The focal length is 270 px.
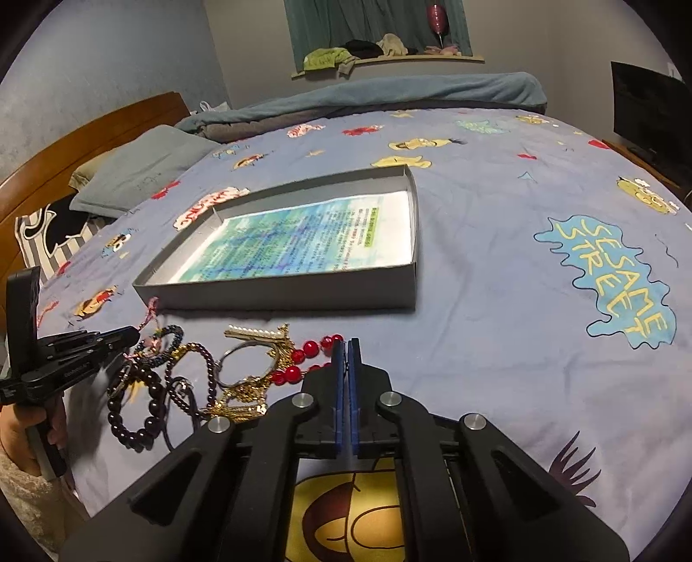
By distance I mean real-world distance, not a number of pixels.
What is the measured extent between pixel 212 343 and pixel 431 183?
0.299 metres

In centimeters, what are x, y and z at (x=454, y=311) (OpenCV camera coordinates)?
(7.1, 1.8, 15.8)

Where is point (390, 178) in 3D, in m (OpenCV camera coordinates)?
(0.056, -0.124, 0.294)

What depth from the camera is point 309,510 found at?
0.296 ft

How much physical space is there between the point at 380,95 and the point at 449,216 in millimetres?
991

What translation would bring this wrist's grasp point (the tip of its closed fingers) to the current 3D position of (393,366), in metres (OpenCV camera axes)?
(0.026, 0.009, 0.010)

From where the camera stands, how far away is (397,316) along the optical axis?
0.541ft

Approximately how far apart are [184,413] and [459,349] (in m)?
0.183

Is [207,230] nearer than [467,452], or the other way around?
[467,452]

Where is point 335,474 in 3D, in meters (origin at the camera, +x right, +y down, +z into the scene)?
(-0.003, 0.091, 0.103)

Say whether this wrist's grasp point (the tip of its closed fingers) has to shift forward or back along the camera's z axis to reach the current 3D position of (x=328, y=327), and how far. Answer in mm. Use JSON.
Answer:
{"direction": "forward", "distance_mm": 41}

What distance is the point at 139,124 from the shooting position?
3.290 ft

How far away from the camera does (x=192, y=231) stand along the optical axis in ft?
1.083

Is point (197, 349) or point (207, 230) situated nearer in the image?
point (197, 349)

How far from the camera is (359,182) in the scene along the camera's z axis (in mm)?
305

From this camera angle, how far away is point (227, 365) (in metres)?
0.166

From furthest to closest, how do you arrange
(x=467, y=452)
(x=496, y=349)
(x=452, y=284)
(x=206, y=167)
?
(x=206, y=167)
(x=452, y=284)
(x=496, y=349)
(x=467, y=452)

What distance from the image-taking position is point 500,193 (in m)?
0.256

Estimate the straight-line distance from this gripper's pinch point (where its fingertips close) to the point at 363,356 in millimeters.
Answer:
22

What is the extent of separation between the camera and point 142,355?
192 mm

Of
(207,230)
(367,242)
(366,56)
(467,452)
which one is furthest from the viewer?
(366,56)

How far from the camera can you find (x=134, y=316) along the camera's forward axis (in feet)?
0.820

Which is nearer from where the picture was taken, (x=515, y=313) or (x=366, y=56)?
(x=515, y=313)

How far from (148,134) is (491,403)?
1516 millimetres

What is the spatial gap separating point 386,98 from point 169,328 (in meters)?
1.127

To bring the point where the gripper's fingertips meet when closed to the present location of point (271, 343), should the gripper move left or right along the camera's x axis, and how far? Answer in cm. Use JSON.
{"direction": "left", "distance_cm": 4.9}

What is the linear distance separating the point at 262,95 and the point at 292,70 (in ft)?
1.179
